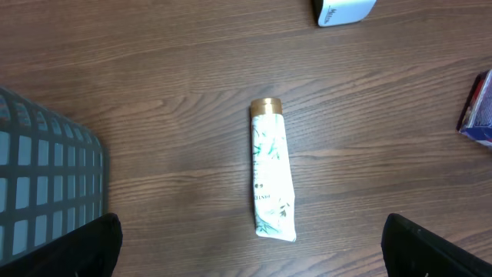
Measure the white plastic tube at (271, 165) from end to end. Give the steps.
True size ~ 20.1 cm
Opposite edges: (267, 99), (277, 238)
Size in pixels = sqrt((277 - 267)**2 + (238 - 99)**2) = 139 px
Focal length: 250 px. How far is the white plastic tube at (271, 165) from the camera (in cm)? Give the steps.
Distance = focal length * true size / size in pixels = 250 * 20.1 / 139 = 36.2 cm
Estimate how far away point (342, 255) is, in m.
0.39
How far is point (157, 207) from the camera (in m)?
0.39
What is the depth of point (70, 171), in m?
0.28
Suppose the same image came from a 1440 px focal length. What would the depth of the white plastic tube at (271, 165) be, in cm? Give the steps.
Distance = focal length * true size / size in pixels = 1440 * 20.1 / 139 = 208.2 cm
